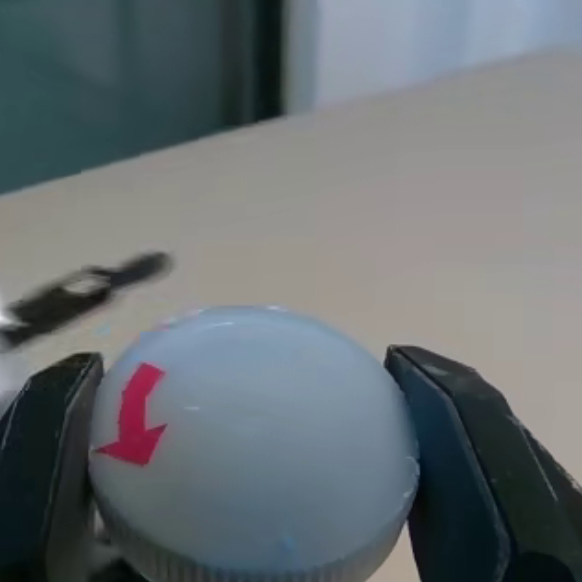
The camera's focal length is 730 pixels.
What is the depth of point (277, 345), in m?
0.124
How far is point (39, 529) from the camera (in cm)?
8.4
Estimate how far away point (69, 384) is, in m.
0.111
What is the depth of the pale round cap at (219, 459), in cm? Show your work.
True size ≈ 5.0 cm
Endpoints: (89, 459), (417, 459)
Size in pixels = 417 − 89 = 328 px
Distance = focal length × true size / size in pixels = 730 × 5.0 / 328 = 11.1 cm
